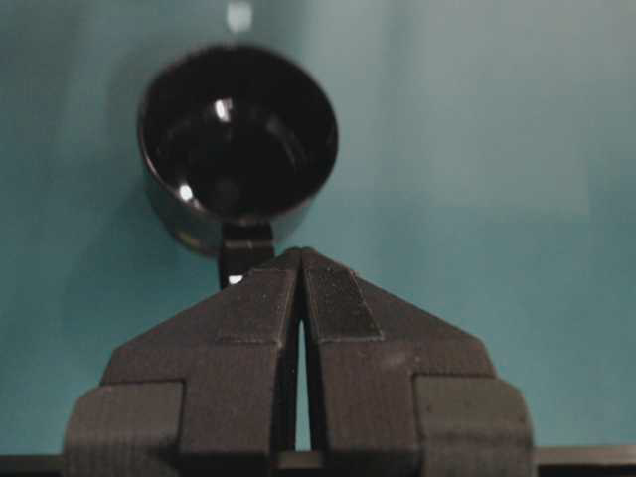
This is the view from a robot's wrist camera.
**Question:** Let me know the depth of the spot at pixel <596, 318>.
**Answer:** 0.303 metres

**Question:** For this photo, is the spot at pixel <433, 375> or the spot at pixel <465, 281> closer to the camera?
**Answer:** the spot at pixel <433, 375>

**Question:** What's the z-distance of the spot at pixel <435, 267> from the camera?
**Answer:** 0.296 metres

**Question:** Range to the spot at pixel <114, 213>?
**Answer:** 0.276 metres

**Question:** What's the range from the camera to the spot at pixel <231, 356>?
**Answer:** 0.092 metres

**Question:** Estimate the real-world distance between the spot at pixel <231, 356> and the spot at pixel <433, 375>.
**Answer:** 0.029 metres

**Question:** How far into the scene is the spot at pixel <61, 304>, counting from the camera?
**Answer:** 0.259 metres

